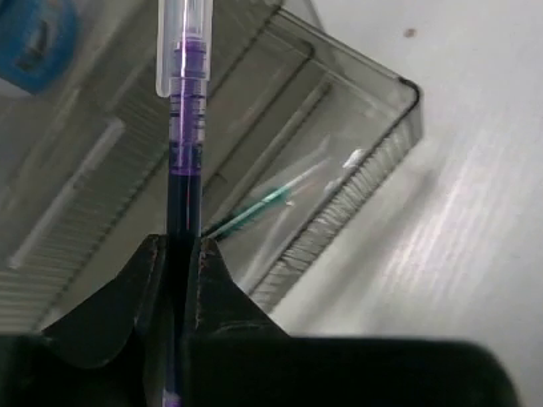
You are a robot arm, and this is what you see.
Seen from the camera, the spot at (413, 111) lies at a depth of 9 in.
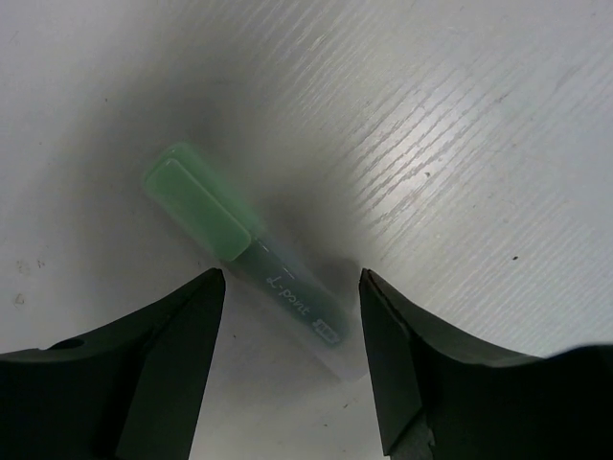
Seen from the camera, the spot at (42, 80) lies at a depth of 5 in.
